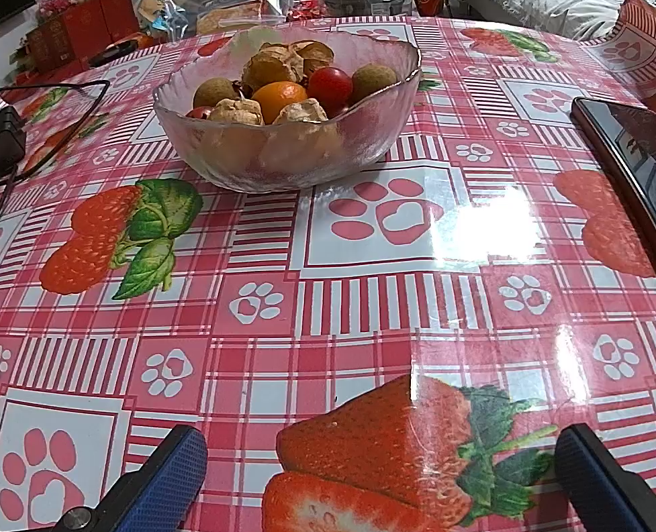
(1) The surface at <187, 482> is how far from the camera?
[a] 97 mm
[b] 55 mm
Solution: a
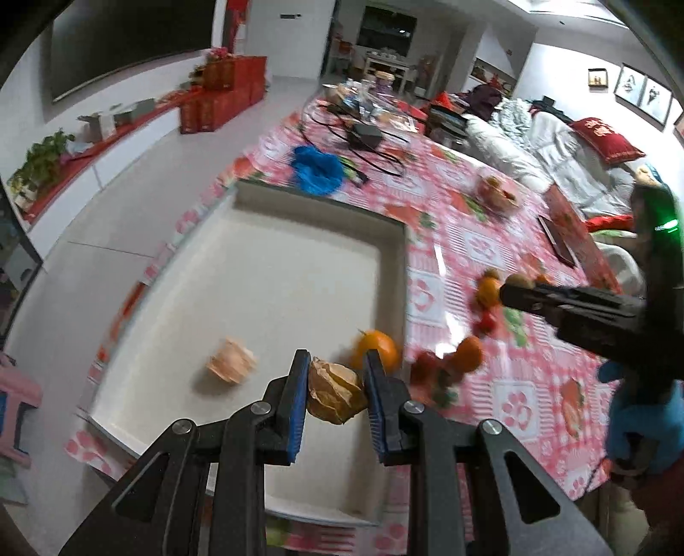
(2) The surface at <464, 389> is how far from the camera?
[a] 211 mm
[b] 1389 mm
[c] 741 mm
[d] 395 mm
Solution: a
